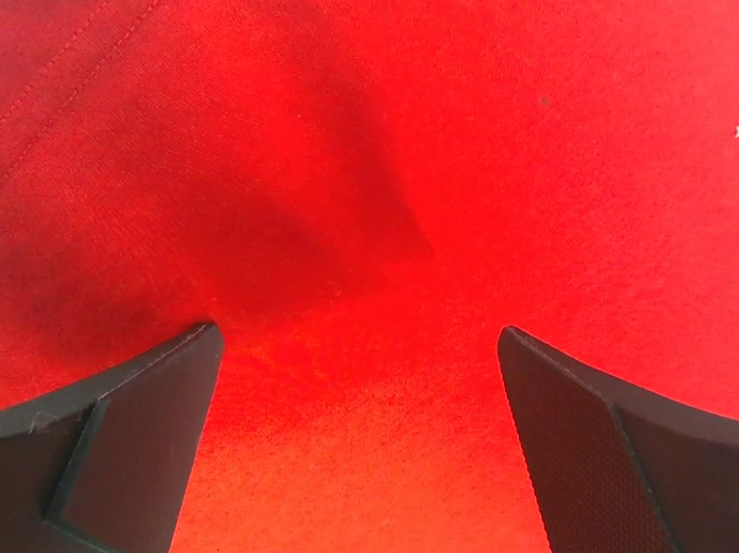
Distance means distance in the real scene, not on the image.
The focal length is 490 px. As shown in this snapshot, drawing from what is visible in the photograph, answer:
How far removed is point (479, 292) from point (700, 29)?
10.9cm

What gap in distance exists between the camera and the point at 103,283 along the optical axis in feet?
0.42

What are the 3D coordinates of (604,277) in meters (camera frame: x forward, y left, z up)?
(0.194, -0.093, -0.001)

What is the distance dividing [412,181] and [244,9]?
6.4 centimetres

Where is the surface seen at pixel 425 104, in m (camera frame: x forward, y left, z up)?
(0.136, -0.016, 0.048)

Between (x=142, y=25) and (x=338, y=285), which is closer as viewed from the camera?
(x=142, y=25)

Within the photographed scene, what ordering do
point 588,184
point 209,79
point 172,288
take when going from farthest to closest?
point 588,184 > point 172,288 > point 209,79

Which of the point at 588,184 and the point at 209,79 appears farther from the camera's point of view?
the point at 588,184

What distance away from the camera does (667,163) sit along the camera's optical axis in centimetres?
17.8

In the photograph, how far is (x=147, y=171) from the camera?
4.72 inches

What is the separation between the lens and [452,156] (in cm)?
14.7

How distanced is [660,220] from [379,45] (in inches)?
5.27

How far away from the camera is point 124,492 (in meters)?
0.09

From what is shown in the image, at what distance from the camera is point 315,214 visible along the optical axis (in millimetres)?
141

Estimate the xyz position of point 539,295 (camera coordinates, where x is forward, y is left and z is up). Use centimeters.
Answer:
(18.6, -6.5, -0.7)

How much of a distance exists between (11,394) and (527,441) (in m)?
0.14

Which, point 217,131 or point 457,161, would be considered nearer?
point 217,131

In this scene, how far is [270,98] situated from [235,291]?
5.6 cm

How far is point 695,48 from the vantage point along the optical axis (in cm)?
15.8

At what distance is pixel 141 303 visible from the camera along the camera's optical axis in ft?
0.45

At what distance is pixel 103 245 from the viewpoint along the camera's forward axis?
0.409 ft

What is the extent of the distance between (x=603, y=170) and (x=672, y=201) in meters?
0.04

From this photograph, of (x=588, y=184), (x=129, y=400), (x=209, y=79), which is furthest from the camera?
(x=588, y=184)
